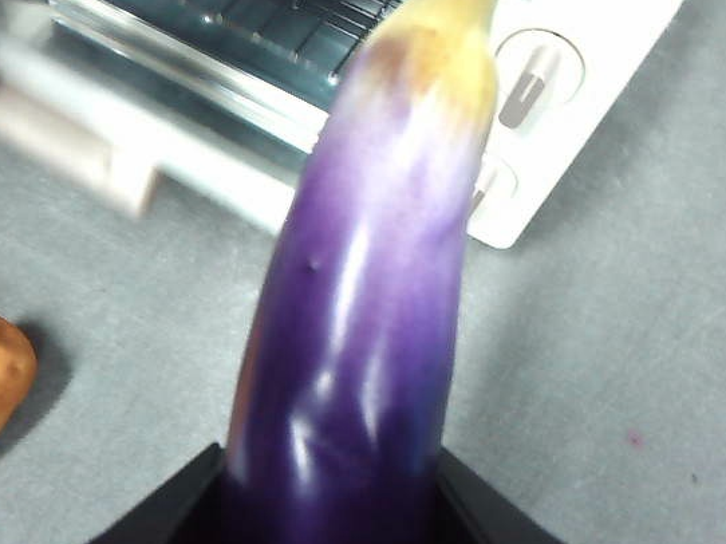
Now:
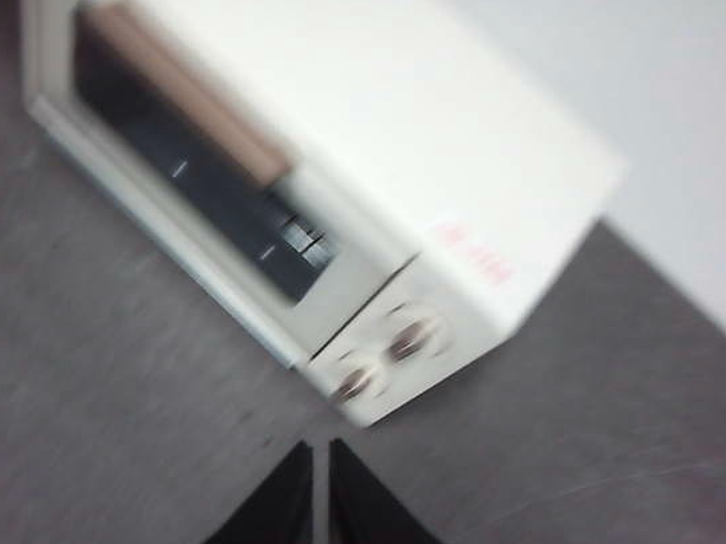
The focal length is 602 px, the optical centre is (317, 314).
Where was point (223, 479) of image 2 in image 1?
hidden
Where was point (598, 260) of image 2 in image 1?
out of view
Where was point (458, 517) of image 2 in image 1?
[661, 332]
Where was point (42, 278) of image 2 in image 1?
[99, 197]
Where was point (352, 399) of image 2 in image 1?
[480, 221]
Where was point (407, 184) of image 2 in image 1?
out of view
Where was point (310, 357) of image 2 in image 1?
hidden
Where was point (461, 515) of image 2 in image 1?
[664, 328]
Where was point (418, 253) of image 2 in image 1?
out of view
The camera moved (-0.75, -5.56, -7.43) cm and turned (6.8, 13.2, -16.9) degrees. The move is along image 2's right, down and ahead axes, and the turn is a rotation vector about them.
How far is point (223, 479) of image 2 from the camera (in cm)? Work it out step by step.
Same point in image 1: hidden, so can't triangulate
Depth by eye ~ 42.0 cm
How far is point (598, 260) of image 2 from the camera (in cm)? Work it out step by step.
Same point in image 1: out of view, so can't triangulate
Depth by eye ~ 68.7 cm
